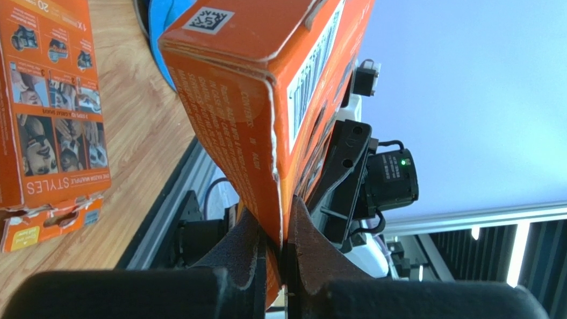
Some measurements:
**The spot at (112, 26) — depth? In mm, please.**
about 390 mm

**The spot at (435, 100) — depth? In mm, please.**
about 715 mm

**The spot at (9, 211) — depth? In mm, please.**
about 227 mm

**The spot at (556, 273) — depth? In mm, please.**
about 2730 mm

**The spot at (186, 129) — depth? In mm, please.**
about 601 mm

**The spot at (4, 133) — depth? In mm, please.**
about 210 mm

